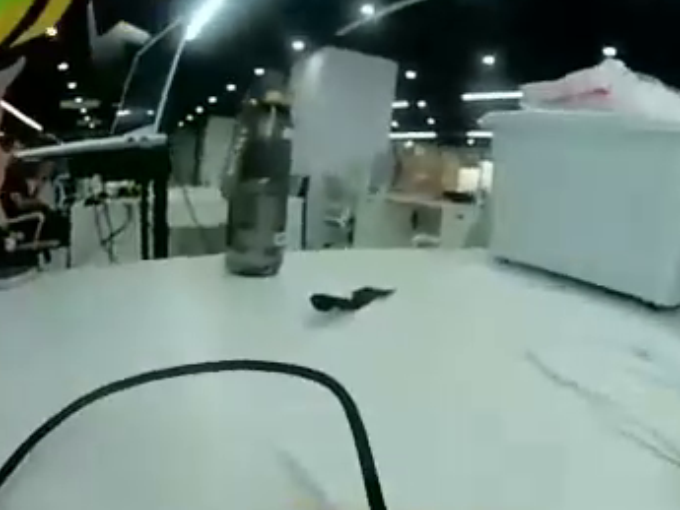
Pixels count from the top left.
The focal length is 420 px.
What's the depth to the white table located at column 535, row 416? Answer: 200 mm
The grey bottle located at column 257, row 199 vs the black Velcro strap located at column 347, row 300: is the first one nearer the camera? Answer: no
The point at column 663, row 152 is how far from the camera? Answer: 435 mm
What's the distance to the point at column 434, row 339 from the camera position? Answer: 317 mm
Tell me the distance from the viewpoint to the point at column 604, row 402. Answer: 214 mm
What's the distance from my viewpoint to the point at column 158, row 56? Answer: 705 mm
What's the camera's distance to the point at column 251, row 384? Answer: 227 mm
